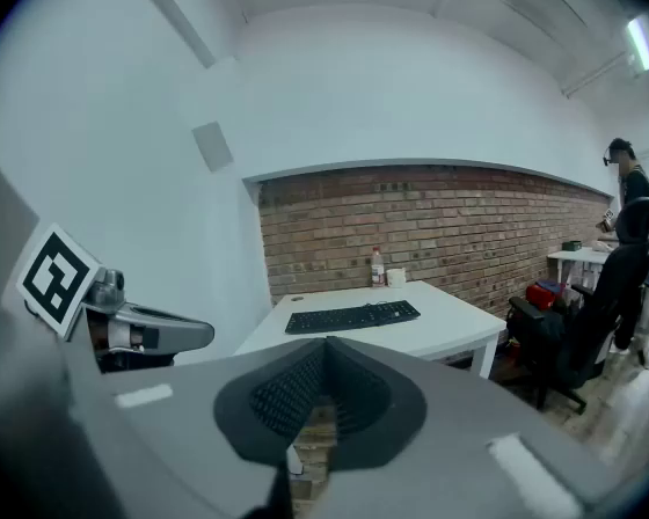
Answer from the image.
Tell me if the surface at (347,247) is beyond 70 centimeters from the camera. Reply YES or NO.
YES

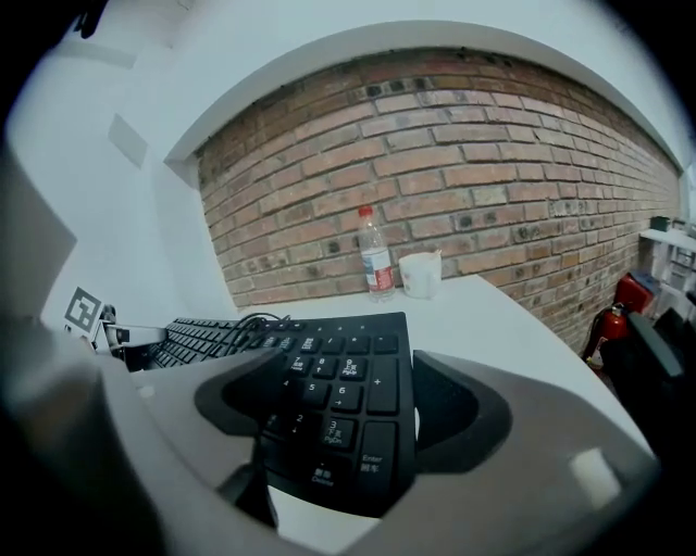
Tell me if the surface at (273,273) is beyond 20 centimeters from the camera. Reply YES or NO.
YES

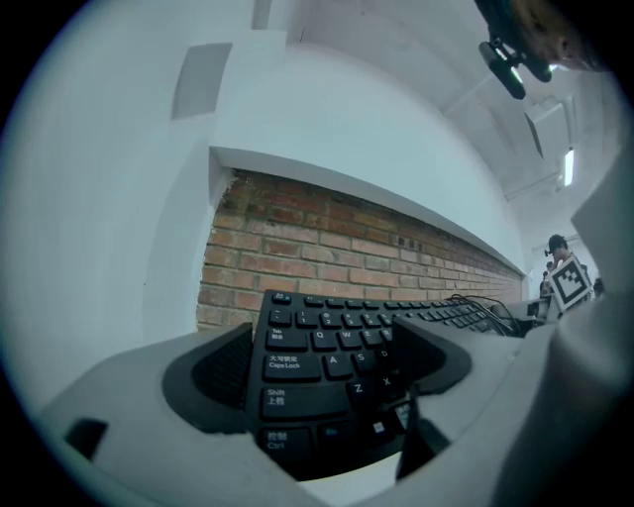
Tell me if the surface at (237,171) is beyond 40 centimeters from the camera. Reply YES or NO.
YES

